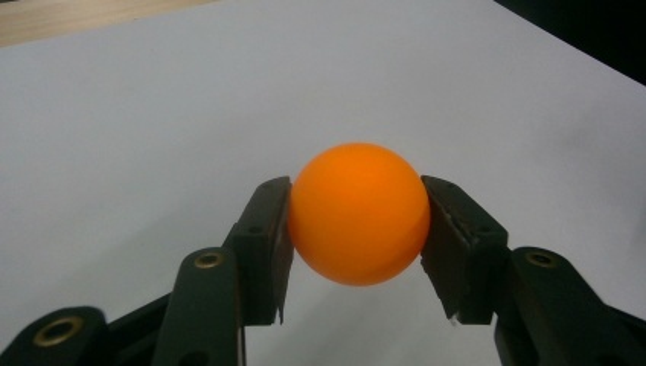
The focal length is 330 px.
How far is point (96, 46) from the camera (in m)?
0.26
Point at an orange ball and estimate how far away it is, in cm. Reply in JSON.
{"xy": [360, 209], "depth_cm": 6.9}
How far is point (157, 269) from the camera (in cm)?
17.1
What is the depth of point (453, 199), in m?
0.08
